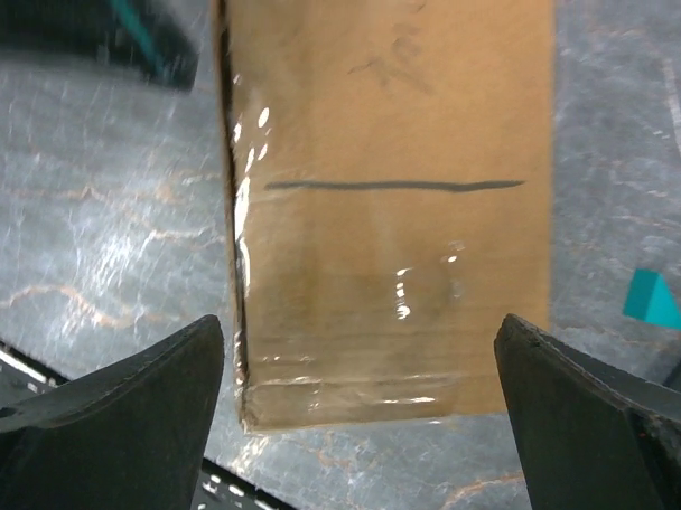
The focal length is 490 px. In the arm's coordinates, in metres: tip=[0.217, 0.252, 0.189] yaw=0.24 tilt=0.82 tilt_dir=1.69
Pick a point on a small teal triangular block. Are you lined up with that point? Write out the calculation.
Small teal triangular block: at (649, 304)
Going straight down, the gripper lands at: (353, 314)
Gap right in the picture ≈ 0.219 m
Gap up in the picture ≈ -0.022 m (as if seen from straight overhead; perspective puts the point's pixel above the landing spot)
Picture right, in the arm's axes = (cos(yaw), sin(yaw)) = (cos(0.24), sin(0.24)) = (0.971, 0.238)
Picture up, in the arm's axes = (-sin(yaw), cos(yaw)) = (-0.238, 0.971)
Move = gap right × picture right + gap up × picture up = 0.219 × (0.971, 0.238) + (-0.022) × (-0.238, 0.971) = (0.218, 0.031) m
Goal = tip + move = (0.217, 0.252) + (0.218, 0.031) = (0.435, 0.283) m
Distance to move = √(0.218² + 0.031²) = 0.220 m
Lined up (within 0.02 m)? 0.220 ≥ 0.02, so no
